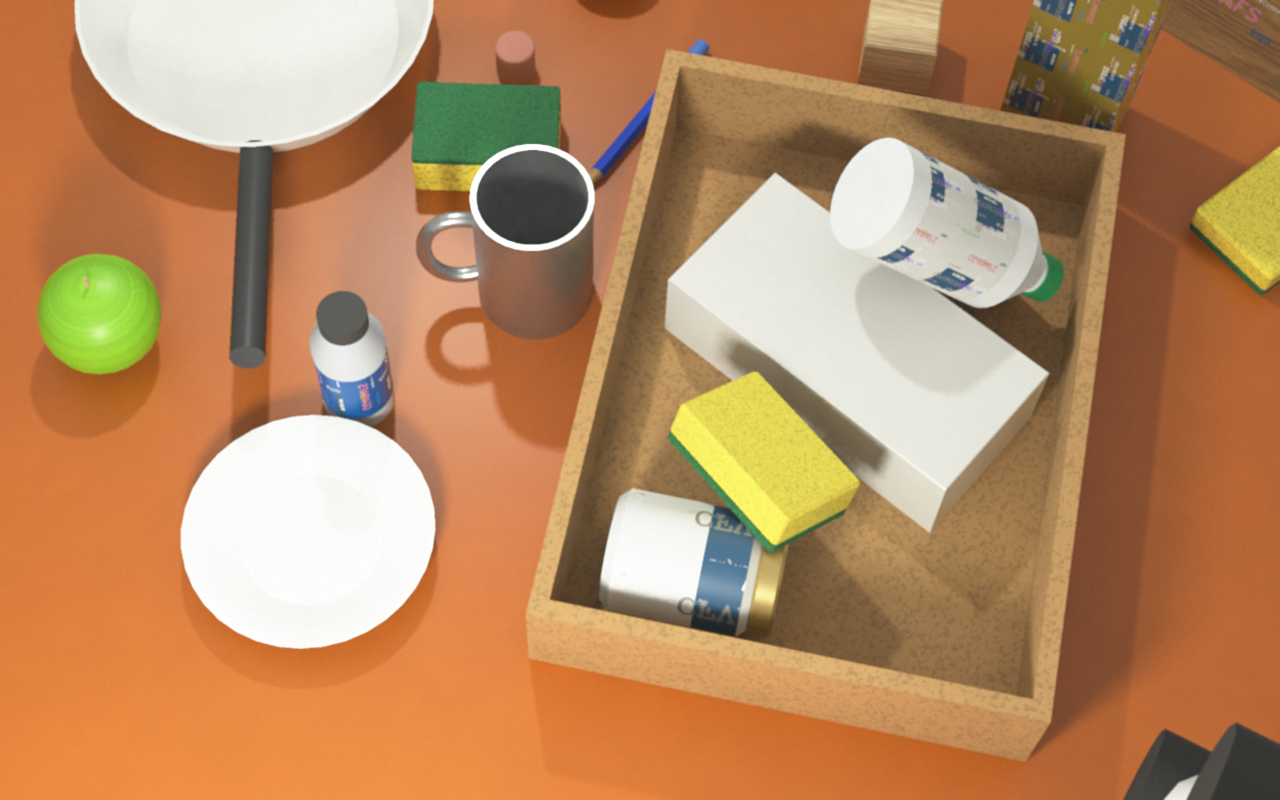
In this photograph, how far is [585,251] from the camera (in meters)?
1.306

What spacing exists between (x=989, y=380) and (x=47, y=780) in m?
0.604

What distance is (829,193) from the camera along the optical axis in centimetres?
142.0

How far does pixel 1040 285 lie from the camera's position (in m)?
1.325

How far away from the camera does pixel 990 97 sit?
1.461 metres

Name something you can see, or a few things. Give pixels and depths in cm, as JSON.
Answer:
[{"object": "cylinder", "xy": [515, 57], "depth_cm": 143.3}, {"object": "jar", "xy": [689, 566], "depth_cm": 122.1}]

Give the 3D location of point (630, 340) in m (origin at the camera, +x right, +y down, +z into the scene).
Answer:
(-0.006, -0.038, 1.366)

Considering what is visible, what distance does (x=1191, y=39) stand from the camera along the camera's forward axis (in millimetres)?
2654

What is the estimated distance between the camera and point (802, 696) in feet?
4.039

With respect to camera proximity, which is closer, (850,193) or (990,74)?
(850,193)

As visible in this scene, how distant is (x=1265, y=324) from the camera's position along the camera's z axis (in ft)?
4.549

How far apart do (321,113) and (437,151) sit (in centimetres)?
10.3

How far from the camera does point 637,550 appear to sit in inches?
48.19

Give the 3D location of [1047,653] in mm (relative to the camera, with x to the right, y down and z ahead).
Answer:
(230, 143, 1202)

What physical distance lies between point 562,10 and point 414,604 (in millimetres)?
451

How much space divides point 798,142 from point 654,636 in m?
0.392

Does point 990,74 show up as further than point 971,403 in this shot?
Yes

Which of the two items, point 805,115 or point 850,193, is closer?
point 850,193
